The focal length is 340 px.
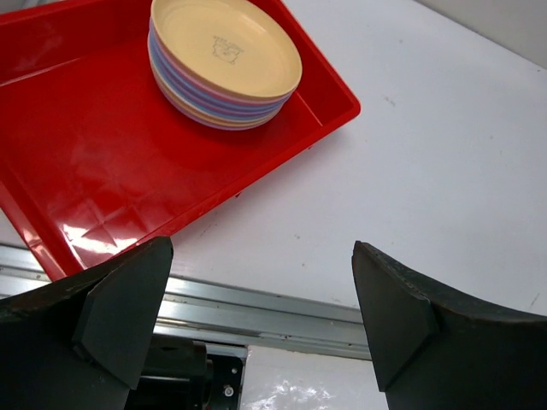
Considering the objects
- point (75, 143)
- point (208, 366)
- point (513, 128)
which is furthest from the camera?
point (513, 128)

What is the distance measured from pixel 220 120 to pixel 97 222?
189 millimetres

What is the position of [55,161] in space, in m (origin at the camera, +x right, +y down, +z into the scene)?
(-0.253, -0.054, 0.386)

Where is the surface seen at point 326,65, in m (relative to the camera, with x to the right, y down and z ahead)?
(0.076, -0.207, 0.484)

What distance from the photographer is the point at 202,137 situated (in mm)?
462

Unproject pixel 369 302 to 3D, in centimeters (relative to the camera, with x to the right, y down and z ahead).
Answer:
(3.5, 3.4, 12.1)

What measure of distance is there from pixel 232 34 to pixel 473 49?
63.5 cm

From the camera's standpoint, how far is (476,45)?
0.788 meters

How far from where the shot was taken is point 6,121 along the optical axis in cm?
38.1

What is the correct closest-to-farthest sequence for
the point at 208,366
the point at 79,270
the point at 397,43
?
the point at 208,366 → the point at 79,270 → the point at 397,43

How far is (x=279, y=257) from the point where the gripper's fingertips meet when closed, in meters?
0.309

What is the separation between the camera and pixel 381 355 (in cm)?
10.7

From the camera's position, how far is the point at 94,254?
1.221ft

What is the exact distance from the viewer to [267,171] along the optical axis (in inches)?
15.69

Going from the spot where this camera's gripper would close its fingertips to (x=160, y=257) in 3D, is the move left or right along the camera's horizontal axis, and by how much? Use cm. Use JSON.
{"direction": "left", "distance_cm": 4.0}

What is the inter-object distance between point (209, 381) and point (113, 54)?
0.427 m

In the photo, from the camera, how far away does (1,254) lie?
34.4 centimetres

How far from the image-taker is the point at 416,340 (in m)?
0.081

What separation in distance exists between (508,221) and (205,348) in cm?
63.3

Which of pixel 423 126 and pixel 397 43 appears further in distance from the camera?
pixel 397 43

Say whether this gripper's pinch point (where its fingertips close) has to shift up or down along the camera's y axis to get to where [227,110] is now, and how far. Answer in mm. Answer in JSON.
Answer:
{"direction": "up", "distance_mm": 134}

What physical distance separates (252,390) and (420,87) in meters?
0.621

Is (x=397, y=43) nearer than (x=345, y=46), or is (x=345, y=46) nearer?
(x=345, y=46)

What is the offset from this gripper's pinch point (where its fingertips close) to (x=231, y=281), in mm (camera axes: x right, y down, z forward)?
(-47, 75, 273)

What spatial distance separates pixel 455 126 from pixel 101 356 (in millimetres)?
741

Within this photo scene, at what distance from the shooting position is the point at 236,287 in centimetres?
42.5
